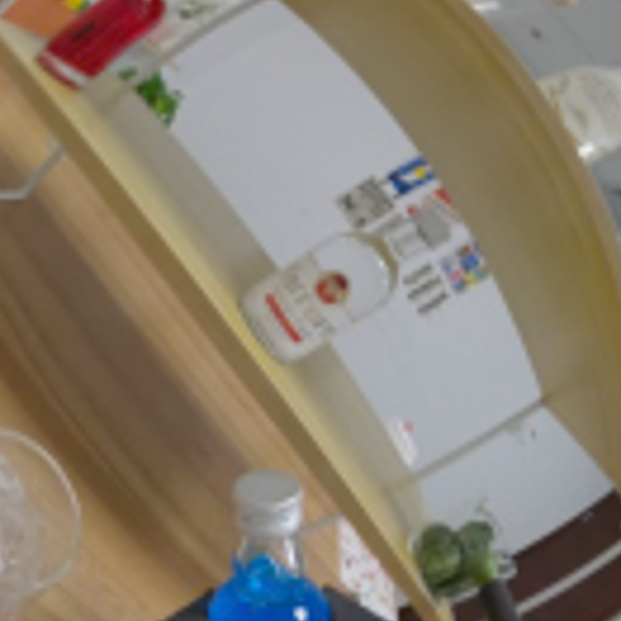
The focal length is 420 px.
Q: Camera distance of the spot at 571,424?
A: Depth: 12.0 inches.
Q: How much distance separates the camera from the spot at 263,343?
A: The depth is 7.0 inches.
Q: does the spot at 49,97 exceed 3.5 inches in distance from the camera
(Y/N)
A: Y
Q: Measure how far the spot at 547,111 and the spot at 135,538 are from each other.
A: Approximately 13.3 inches.
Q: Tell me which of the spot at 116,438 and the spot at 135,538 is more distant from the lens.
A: The spot at 116,438 is more distant.
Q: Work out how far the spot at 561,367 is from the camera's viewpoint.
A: About 10.9 inches from the camera.
